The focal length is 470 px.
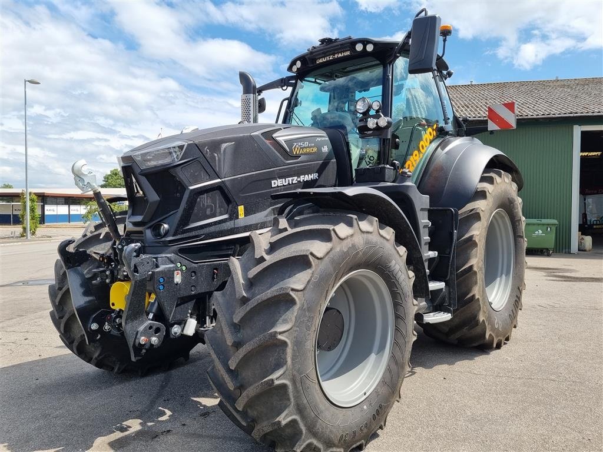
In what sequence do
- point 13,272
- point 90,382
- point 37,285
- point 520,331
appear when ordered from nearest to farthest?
point 90,382
point 520,331
point 37,285
point 13,272

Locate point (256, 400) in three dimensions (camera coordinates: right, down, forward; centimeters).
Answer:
(-21, 82, 219)

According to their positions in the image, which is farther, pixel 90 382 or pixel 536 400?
pixel 90 382

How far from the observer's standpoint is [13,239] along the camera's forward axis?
82.1 feet

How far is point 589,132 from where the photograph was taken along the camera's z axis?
16297mm

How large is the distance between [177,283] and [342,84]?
7.84 feet

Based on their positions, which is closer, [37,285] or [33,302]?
[33,302]

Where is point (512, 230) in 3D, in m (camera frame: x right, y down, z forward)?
(2.25, 0.05, 4.96)

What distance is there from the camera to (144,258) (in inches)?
102

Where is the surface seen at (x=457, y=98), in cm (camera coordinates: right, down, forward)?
(594, -485, 1772)

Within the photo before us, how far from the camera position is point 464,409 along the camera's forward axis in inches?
124

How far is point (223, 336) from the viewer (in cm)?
226

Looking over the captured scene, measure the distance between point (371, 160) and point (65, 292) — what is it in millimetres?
2637

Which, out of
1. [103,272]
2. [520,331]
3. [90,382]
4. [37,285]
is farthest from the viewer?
[37,285]

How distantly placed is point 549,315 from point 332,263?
15.1 feet

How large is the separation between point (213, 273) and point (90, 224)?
156 cm

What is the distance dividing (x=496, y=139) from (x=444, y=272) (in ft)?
40.3

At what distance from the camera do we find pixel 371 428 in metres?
2.66

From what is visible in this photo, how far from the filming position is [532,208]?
14594 mm

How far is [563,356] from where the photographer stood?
422 centimetres

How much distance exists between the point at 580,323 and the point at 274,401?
184 inches

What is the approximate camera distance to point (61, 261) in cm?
354

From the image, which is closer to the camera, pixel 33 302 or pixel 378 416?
pixel 378 416
